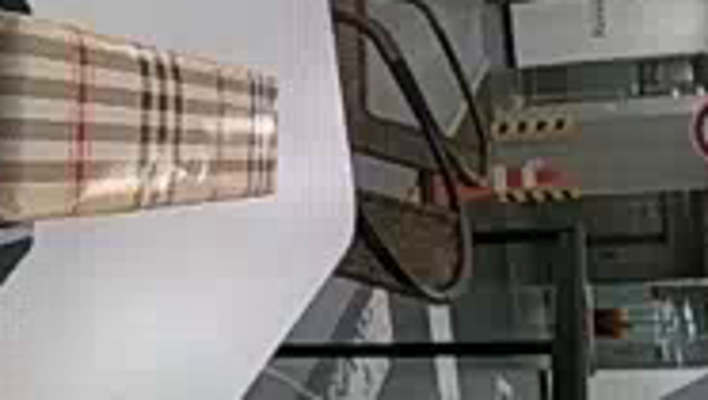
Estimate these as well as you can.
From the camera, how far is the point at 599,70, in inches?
406.4
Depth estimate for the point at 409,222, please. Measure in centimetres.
160.7
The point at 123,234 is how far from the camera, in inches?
13.3
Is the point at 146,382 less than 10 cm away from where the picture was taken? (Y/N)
N
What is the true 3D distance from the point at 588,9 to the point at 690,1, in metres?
1.210
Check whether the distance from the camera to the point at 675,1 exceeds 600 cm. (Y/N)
Y
